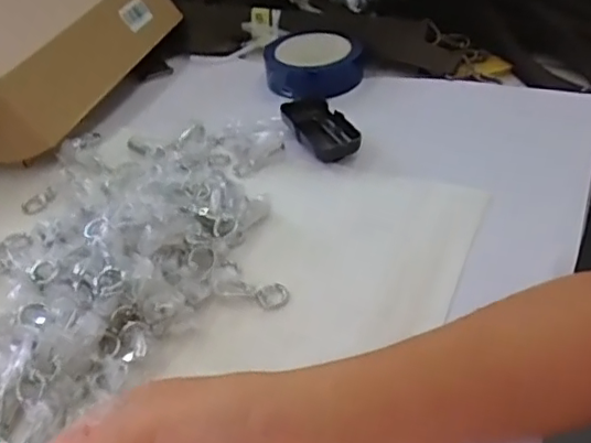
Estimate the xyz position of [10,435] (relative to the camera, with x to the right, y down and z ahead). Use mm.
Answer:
(-185, 139, 420)

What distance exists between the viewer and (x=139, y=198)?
0.54m

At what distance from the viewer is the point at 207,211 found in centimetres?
54.4

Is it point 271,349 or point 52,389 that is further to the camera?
point 271,349

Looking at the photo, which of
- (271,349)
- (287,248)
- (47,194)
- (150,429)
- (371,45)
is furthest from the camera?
(371,45)

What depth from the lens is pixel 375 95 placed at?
0.77 m

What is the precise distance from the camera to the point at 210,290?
492 millimetres

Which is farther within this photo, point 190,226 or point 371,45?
point 371,45

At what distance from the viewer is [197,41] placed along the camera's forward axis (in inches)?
34.57

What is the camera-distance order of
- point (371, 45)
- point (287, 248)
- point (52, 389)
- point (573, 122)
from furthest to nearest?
point (371, 45)
point (573, 122)
point (287, 248)
point (52, 389)

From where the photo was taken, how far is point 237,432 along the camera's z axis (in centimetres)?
28.9

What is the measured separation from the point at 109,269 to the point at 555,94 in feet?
1.65

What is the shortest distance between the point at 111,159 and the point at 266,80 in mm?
216

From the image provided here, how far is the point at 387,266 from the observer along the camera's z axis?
1.813ft

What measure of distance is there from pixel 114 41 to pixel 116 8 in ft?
0.13

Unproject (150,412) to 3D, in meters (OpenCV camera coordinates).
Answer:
(-0.063, 0.083, 0.279)

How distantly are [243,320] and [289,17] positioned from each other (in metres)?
0.52

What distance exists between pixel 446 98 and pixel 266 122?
8.32 inches

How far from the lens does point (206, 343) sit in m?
0.47

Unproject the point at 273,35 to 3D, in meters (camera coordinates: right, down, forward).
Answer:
(-0.029, -0.249, 0.855)

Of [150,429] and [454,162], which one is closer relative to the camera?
[150,429]

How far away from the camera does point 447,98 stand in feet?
2.43

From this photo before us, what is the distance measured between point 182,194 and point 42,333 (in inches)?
7.13
